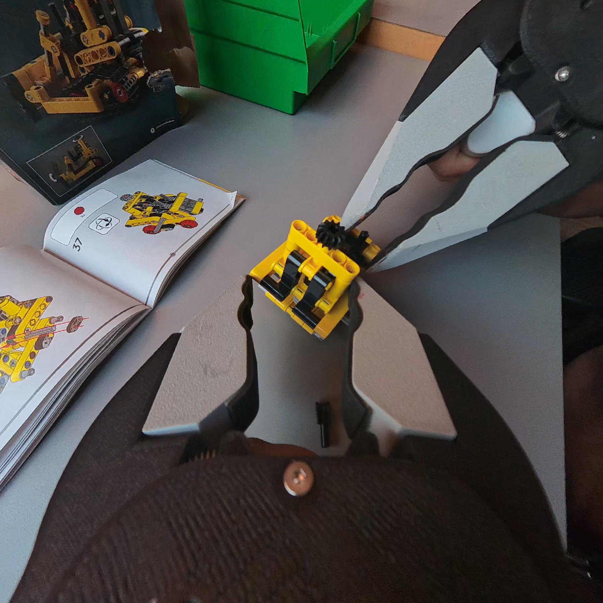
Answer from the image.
pixel x=469, y=245/pixel x=276, y=78 farther from lens: pixel x=276, y=78
pixel x=250, y=122 distance to camera: 27 centimetres
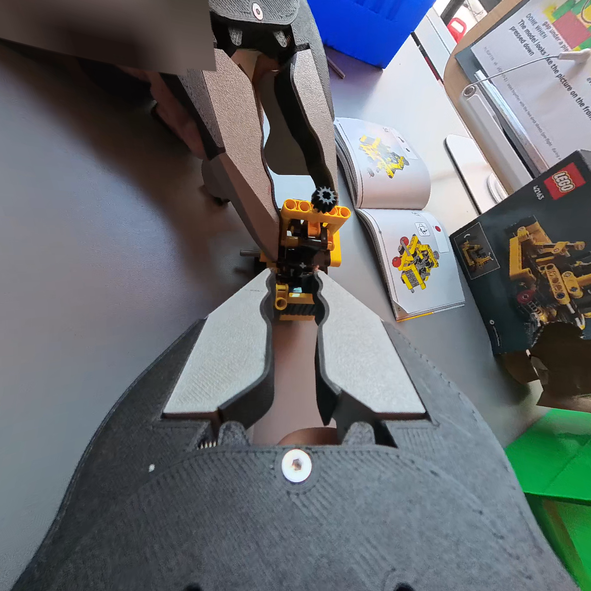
pixel x=588, y=581/pixel x=422, y=132 farther from lens: pixel x=422, y=132
pixel x=434, y=385 distance to camera: 7 centimetres
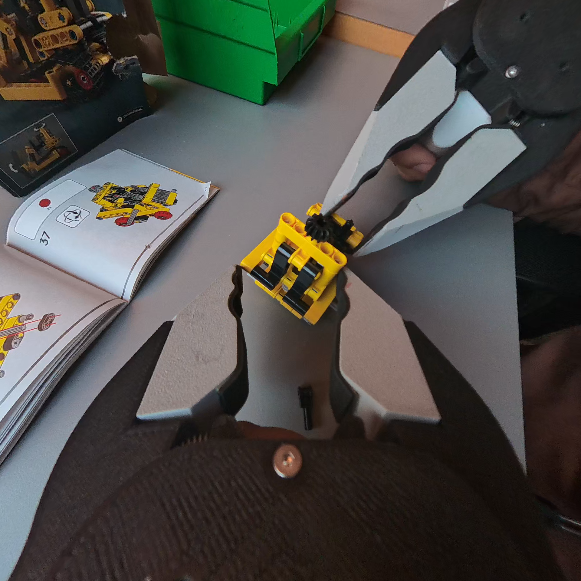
pixel x=205, y=39/pixel x=224, y=260 farther from lens: pixel x=205, y=39
pixel x=58, y=105 distance to camera: 18 centimetres
